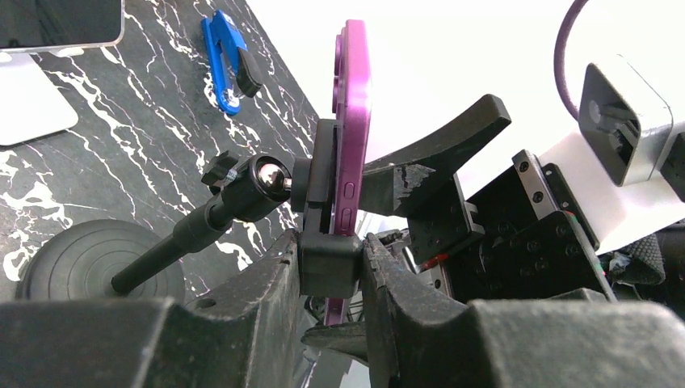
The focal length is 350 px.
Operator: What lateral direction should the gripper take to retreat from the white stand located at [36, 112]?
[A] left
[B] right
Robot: B
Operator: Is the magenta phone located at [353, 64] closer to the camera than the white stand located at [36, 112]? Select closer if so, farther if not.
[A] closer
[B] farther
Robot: A
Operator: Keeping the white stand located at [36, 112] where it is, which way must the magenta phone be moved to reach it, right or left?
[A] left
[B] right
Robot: A
